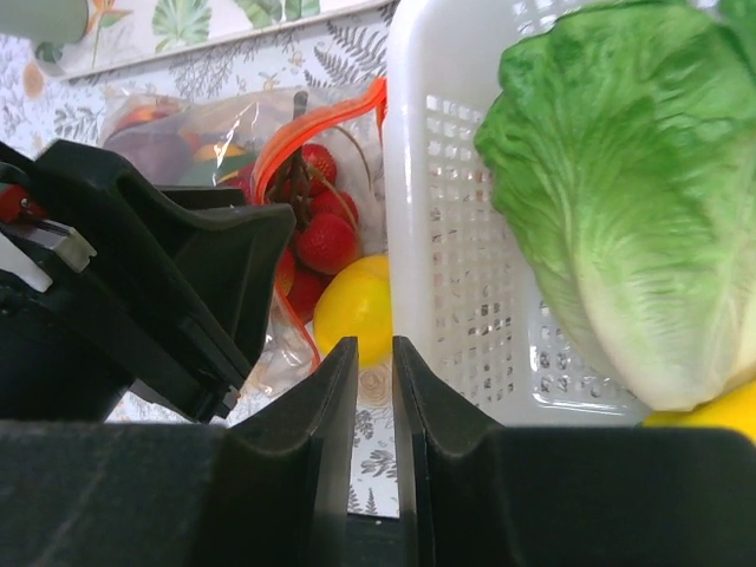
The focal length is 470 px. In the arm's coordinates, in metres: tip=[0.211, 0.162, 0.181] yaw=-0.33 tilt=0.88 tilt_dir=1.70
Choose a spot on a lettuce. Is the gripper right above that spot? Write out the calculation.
Lettuce: pixel (616, 141)
Spot straight below the gripper: (489, 299)
Error right in the image ≈ 0.065 m
Error up in the image ≈ 0.071 m
Image right, in the arm's axes = (cos(yaw), sin(yaw)) = (cos(-0.33), sin(-0.33)) = (0.946, -0.324)
Image up, in the arm's axes = (-sin(yaw), cos(yaw)) = (0.324, 0.946)
Move = error right × image right + error up × image up = 0.065 × (0.946, -0.324) + 0.071 × (0.324, 0.946) = (0.084, 0.046) m
New position = tip + move = (0.211, 0.162) + (0.084, 0.046) = (0.295, 0.208) m
Length of the move = √(0.084² + 0.046²) = 0.096 m
Lined up (within 0.02 m)? 0.096 ≥ 0.02, so no
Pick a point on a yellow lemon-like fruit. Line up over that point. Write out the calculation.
Yellow lemon-like fruit: pixel (352, 307)
Spot straight below the gripper: (489, 299)
Error right in the image ≈ -0.060 m
Error up in the image ≈ -0.003 m
Image right, in the arm's axes = (cos(yaw), sin(yaw)) = (cos(-0.33), sin(-0.33)) = (0.946, -0.324)
Image up, in the arm's axes = (-sin(yaw), cos(yaw)) = (0.324, 0.946)
Move = error right × image right + error up × image up = -0.060 × (0.946, -0.324) + (-0.003) × (0.324, 0.946) = (-0.058, 0.017) m
New position = tip + move = (0.211, 0.162) + (-0.058, 0.017) = (0.153, 0.179) m
Length of the move = √((-0.058)² + 0.017²) = 0.060 m
Already lined up (within 0.02 m)? 0.060 ≥ 0.02, so no
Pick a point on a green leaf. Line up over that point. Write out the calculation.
Green leaf: pixel (182, 20)
Spot straight below the gripper: (489, 299)
Error right in the image ≈ -0.273 m
Error up in the image ≈ 0.218 m
Image right, in the arm's axes = (cos(yaw), sin(yaw)) = (cos(-0.33), sin(-0.33)) = (0.946, -0.324)
Image up, in the arm's axes = (-sin(yaw), cos(yaw)) = (0.324, 0.946)
Move = error right × image right + error up × image up = -0.273 × (0.946, -0.324) + 0.218 × (0.324, 0.946) = (-0.188, 0.295) m
New position = tip + move = (0.211, 0.162) + (-0.188, 0.295) = (0.023, 0.457) m
Length of the move = √((-0.188)² + 0.295²) = 0.350 m
Already lined up (within 0.02 m)? 0.350 ≥ 0.02, so no
